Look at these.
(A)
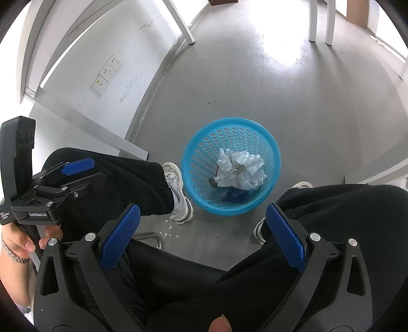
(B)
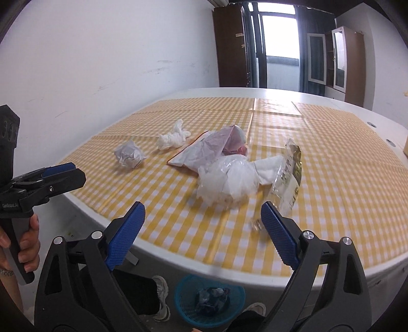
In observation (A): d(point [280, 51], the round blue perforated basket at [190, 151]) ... 94.9 cm
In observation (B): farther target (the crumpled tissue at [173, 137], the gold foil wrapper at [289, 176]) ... the crumpled tissue
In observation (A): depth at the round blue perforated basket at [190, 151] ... 46.6 cm
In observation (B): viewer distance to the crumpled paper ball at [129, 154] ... 29.1 cm
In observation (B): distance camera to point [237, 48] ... 184.3 cm
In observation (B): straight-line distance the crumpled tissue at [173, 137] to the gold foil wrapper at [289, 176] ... 25.4 cm
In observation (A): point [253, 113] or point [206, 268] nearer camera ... point [206, 268]
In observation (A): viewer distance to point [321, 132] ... 54.9 cm
